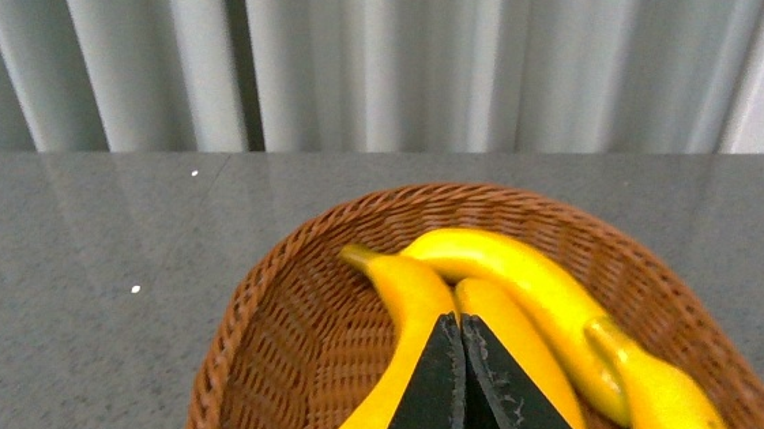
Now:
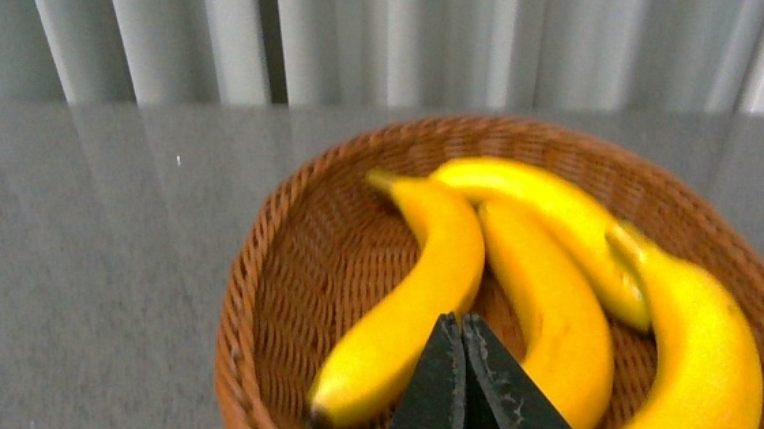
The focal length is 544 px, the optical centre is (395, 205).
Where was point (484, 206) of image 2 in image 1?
[461, 286]
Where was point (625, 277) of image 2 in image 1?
[605, 373]
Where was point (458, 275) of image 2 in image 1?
hidden
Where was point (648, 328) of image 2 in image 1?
[628, 428]
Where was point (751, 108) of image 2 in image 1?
[732, 149]
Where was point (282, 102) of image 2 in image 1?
[260, 151]
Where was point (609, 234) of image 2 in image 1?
[588, 329]
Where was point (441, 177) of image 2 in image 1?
[419, 249]
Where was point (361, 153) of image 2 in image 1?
[336, 227]
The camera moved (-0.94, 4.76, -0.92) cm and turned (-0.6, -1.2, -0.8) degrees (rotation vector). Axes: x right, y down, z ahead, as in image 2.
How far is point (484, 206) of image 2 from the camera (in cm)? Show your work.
Same point in image 1: (461, 286)
Lens distortion: small
Corrected for the turn = (461, 286) rotated by (0.6, 1.2, 0.8) degrees = (471, 281)
Shift in y = 281 - 206 = 75 px
Pixels from centre = 281 - 205 = 76 px
Depth = (focal length × move down - pixels from centre × move ahead) / shift = (544 × 4.76 - 76 × (-0.92)) / 75 = (2589.44 - (-69.92)) / 75 = 2659.36 / 75 = 35.5 cm
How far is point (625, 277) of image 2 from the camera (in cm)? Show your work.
Same point in image 1: (605, 373)
Lens distortion: small
Corrected for the turn = (605, 373) rotated by (0.6, 1.2, 0.8) degrees = (615, 371)
Shift in y = 371 - 277 = 94 px
Pixels from centre = 371 - 205 = 166 px
Depth = (focal length × move down - pixels from centre × move ahead) / shift = (544 × 4.76 - 166 × (-0.92)) / 94 = (2589.44 - (-152.72)) / 94 = 2742.16 / 94 = 29.2 cm
